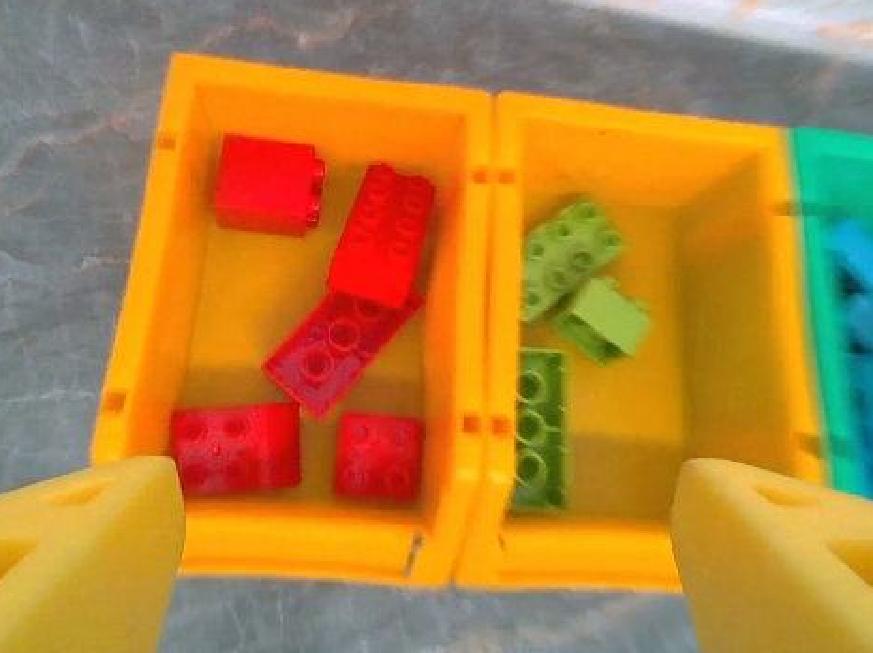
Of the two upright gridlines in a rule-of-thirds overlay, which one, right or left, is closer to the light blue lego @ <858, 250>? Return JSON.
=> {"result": "right"}
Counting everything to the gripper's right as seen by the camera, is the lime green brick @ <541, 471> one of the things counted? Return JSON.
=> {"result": "yes"}
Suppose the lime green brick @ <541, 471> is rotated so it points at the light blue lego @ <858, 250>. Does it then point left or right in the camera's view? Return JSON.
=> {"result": "right"}
